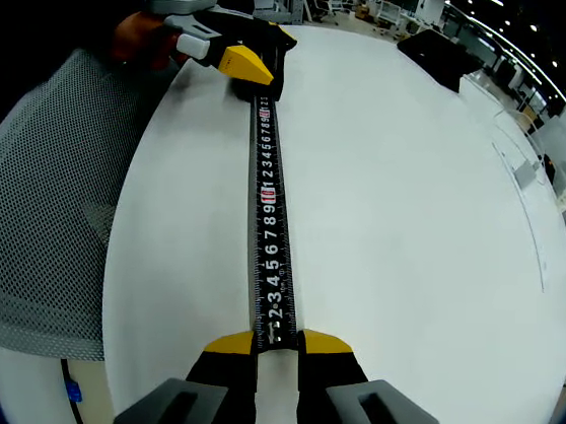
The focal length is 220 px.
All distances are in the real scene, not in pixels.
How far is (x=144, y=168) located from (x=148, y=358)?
16.7cm

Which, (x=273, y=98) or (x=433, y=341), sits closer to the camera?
(x=433, y=341)

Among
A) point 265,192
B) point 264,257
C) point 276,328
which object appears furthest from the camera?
point 265,192

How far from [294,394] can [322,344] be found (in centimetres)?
6.1

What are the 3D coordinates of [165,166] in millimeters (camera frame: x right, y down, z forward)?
(-108, -43, 175)

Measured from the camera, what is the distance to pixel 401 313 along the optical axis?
129mm

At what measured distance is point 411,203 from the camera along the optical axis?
0.171 m

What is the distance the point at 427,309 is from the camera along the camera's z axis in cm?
13.0

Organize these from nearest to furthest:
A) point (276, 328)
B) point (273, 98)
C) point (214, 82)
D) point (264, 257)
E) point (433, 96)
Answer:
point (276, 328) < point (264, 257) < point (273, 98) < point (214, 82) < point (433, 96)

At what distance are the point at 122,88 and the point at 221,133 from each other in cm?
18.1

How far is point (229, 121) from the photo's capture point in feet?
0.669

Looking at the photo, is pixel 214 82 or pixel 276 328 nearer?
pixel 276 328

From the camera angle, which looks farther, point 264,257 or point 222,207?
point 222,207

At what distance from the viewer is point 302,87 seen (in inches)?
9.41

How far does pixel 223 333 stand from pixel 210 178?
0.121 meters

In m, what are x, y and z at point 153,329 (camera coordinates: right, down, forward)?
(-0.091, 0.081, 0.115)

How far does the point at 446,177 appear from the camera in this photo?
193 millimetres

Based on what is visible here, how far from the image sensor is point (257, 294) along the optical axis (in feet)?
0.368

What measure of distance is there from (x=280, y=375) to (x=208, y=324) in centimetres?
5.8

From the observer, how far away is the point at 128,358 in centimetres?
10.0

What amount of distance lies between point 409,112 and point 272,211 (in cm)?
25.4

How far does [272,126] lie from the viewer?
7.27 inches

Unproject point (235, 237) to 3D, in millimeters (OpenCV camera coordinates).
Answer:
(-33, 18, 149)
